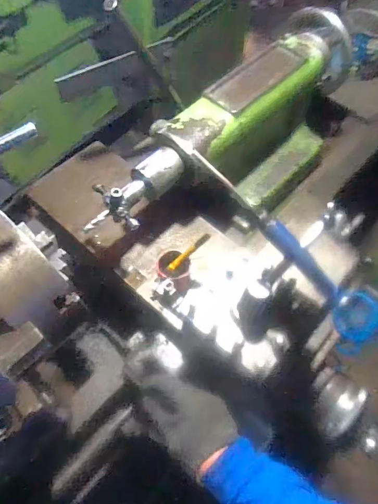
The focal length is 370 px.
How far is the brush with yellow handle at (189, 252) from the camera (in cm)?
63.7
